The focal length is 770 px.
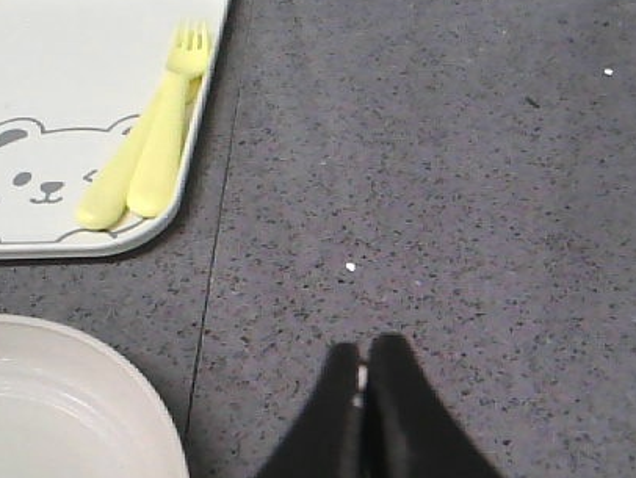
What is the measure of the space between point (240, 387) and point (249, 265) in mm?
65

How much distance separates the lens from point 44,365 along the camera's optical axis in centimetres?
31.8

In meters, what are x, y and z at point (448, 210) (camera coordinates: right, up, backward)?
(0.065, 0.014, -0.378)

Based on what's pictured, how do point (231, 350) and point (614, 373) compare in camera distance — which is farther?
point (231, 350)

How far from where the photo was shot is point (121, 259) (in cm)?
37.4

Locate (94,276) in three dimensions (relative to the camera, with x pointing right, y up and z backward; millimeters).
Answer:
(-103, -17, -368)

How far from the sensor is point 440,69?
1.518ft

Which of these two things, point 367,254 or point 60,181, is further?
point 60,181

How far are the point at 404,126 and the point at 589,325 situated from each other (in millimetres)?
158

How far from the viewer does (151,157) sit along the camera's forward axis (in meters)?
0.41

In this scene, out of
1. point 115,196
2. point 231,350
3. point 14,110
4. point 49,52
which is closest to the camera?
point 231,350

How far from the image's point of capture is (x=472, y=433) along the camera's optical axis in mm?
296

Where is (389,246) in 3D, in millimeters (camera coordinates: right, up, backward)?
(34, -4, -365)

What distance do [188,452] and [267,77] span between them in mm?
245

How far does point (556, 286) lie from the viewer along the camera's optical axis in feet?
1.12

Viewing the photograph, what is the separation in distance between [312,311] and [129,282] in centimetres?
8.7

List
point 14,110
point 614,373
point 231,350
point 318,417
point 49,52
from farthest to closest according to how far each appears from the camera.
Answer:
point 49,52
point 14,110
point 231,350
point 614,373
point 318,417

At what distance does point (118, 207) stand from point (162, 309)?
6.4 cm

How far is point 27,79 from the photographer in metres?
0.48

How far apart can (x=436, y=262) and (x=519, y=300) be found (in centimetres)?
4.2

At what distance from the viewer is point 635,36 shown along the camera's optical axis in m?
0.47

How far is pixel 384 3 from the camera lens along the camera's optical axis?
52.2cm

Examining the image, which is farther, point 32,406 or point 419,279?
point 419,279
